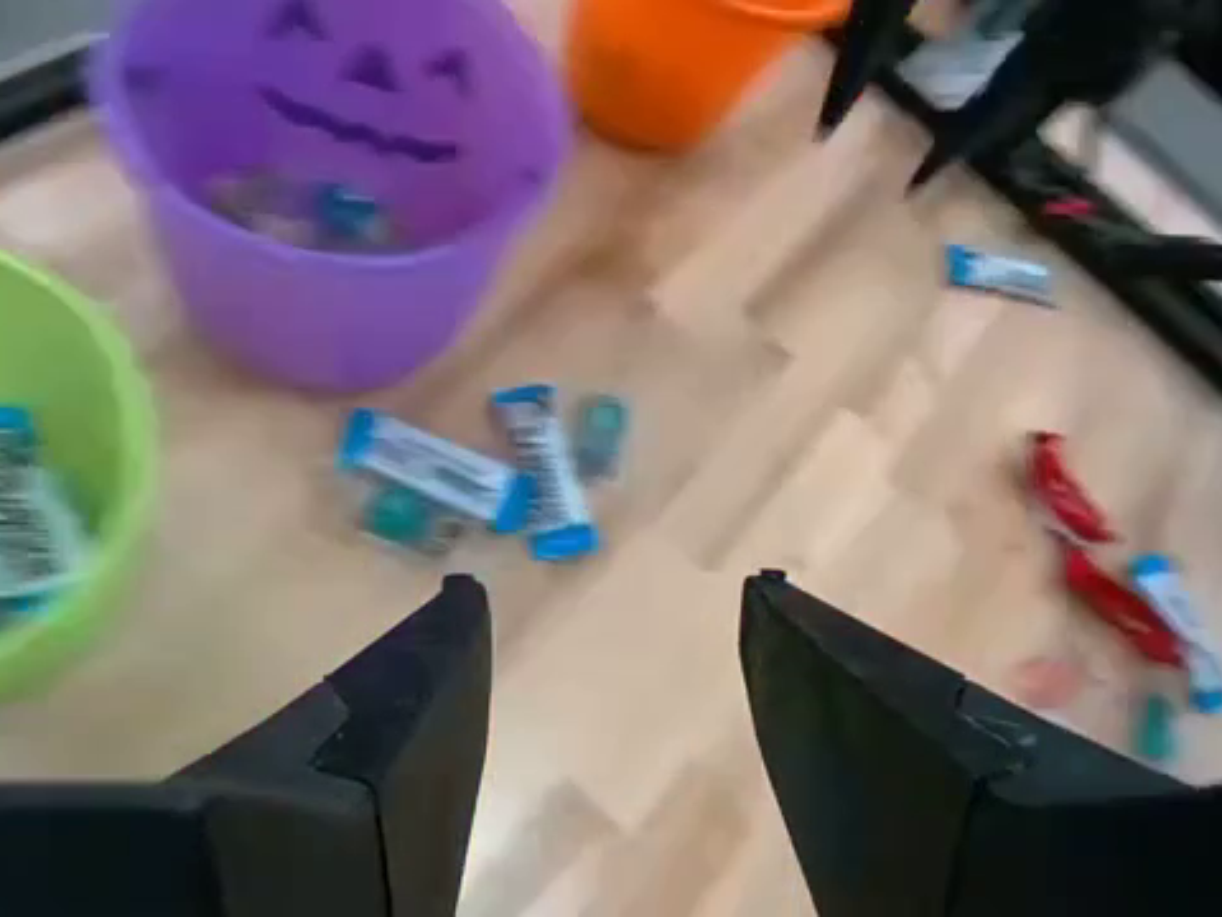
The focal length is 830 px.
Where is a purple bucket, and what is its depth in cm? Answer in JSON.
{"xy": [388, 98], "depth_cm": 41.3}
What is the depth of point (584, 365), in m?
0.460
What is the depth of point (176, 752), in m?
0.329
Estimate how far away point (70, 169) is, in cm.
41.1
